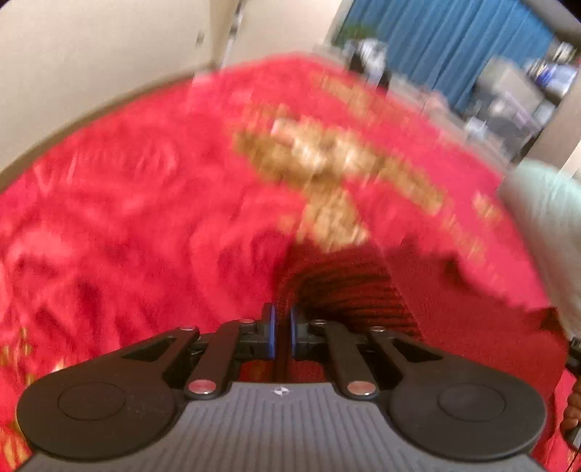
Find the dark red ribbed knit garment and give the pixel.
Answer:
(348, 286)

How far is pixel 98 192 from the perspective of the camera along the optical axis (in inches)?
9.75

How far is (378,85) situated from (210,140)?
5.843 feet

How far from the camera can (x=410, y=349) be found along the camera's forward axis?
7.9 centimetres

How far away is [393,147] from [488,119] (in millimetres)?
1797

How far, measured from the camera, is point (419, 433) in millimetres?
40

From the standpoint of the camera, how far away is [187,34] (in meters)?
1.335

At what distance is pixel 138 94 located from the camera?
1.313 metres

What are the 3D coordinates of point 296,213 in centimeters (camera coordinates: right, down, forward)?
(1.7, -3.7, 33.8)

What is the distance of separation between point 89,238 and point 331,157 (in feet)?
1.354

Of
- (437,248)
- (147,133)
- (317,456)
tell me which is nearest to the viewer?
(317,456)

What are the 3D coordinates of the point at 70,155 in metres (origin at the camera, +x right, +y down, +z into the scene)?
(-0.293, -0.121, 0.273)

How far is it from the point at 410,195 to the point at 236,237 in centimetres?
38.6

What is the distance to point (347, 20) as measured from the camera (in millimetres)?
1788

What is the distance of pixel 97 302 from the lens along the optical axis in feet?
0.589

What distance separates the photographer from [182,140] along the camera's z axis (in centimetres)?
35.6

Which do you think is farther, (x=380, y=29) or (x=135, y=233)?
(x=380, y=29)

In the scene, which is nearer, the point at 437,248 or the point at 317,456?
the point at 317,456
